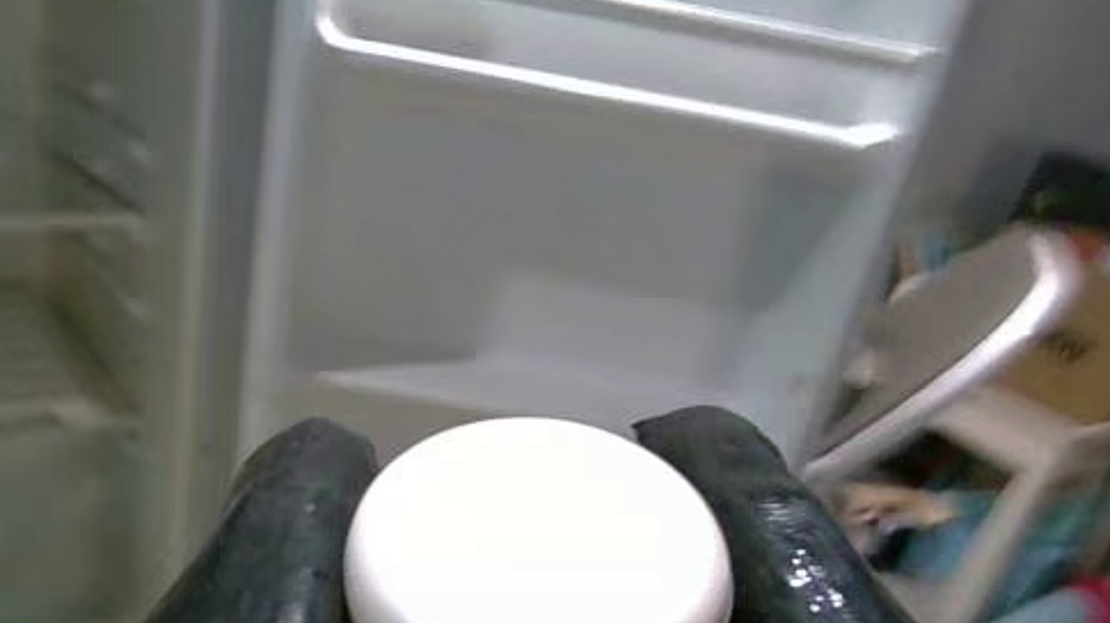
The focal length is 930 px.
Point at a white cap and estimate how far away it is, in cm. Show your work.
Location: (538, 569)
Endpoints: (353, 620), (726, 620)
Apparent size = 726 − 353 = 373 px
Real size ≈ 2.6 cm
Distance from the camera = focal length × real size / apparent size = 930 × 2.6 / 373 = 6.5 cm
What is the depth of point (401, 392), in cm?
59.8
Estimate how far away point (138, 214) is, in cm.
72.4
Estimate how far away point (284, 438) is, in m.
0.082
